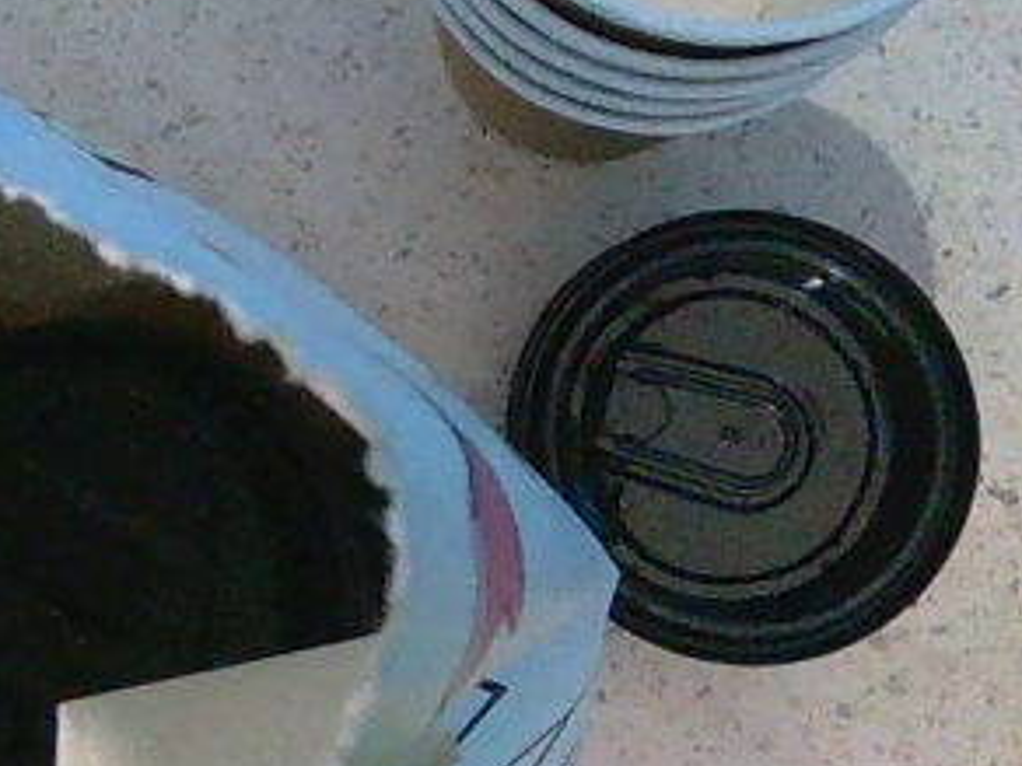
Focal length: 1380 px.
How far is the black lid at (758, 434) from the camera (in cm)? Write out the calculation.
Real size ≈ 8.9 cm
Endpoints: (644, 235), (873, 632)
Apparent size = √((873 - 644)² + (632 - 235)²) = 458 px
Depth = focal length × real size / apparent size = 1380 × 8.9 / 458 = 26.8 cm
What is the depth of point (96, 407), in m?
0.207
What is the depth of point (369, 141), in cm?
32.1
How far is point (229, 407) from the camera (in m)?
0.210
